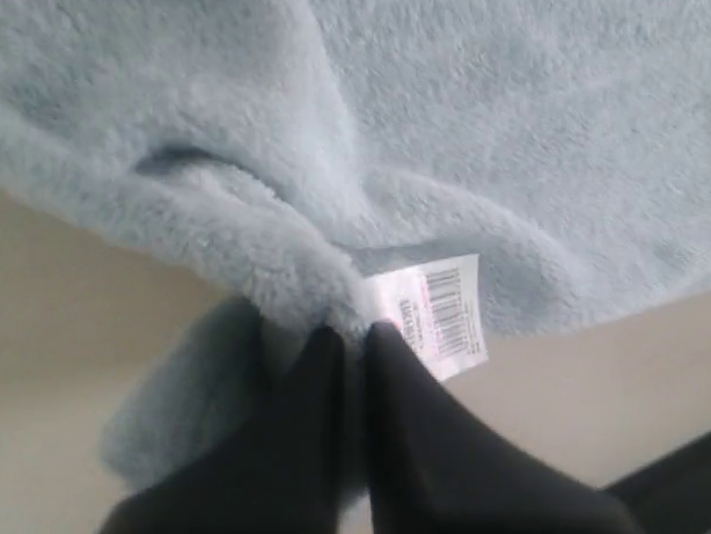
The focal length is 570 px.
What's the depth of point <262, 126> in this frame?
Approximately 6.6 inches.
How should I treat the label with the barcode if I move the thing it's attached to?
Avoid pulling on it; grip the fabric instead.
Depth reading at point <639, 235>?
Roughly 11.8 inches from the viewpoint.
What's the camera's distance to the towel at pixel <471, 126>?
Somewhere near 8.9 inches.
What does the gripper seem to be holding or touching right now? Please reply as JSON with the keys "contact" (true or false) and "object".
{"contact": true, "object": "soft grey-blue fluffy cloth"}
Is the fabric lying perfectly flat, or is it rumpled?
It is rumpled, with raised folds and creases.
